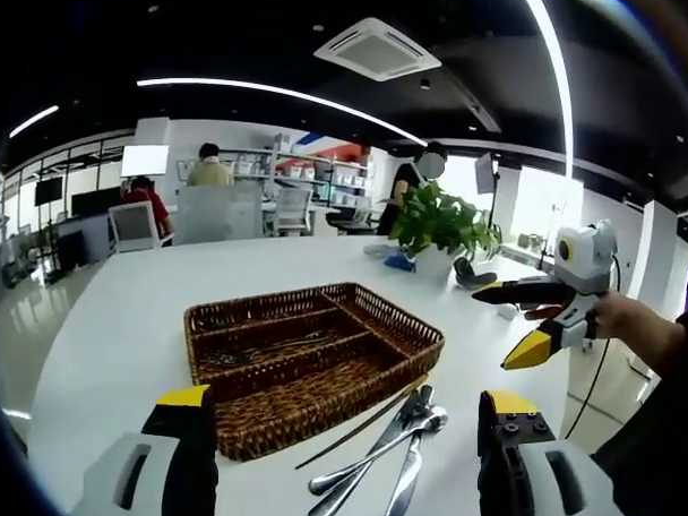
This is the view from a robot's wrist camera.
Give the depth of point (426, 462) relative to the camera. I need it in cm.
17.1 cm.
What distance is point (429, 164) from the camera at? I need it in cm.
About 148.2 cm from the camera.
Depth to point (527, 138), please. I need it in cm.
Roughly 285.8 cm from the viewpoint.
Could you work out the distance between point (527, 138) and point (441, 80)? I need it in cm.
Straight line: 195.7 cm.
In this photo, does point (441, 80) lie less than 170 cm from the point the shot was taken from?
no
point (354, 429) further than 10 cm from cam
yes
